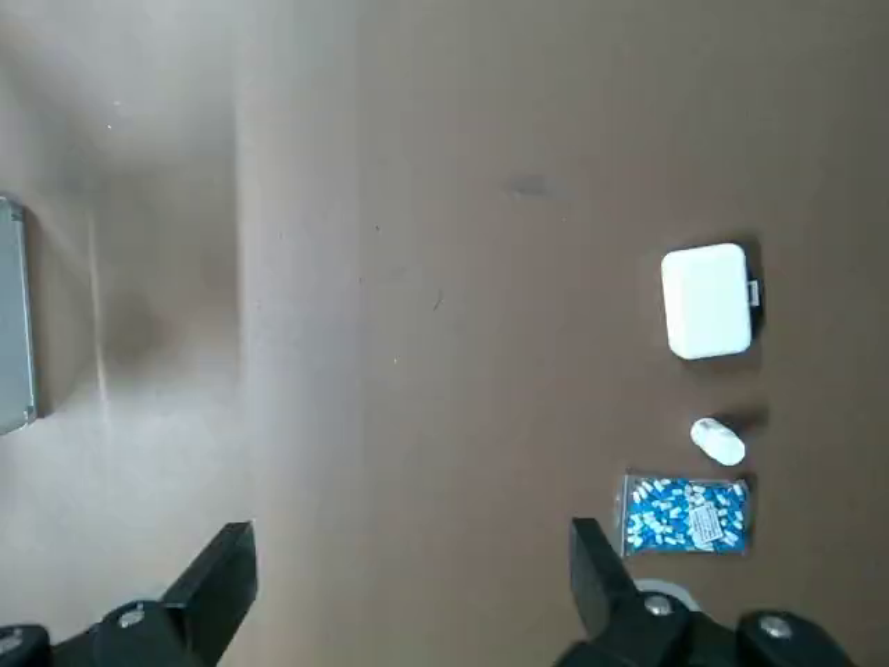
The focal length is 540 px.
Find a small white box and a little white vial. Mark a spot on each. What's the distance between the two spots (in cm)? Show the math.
Small white box: pixel (706, 300), depth ≈ 51.7 cm
Little white vial: pixel (718, 441), depth ≈ 52.6 cm
Offset across the image ≈ 13.8 cm
Depth offset = 52.6 - 51.7 = 0.9 cm
Total distance = √(offset across the image² + depth offset²) = √(13.8² + 0.9²) = 13.8 cm
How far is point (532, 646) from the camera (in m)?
0.616
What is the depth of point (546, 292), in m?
0.559
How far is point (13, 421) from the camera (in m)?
0.569
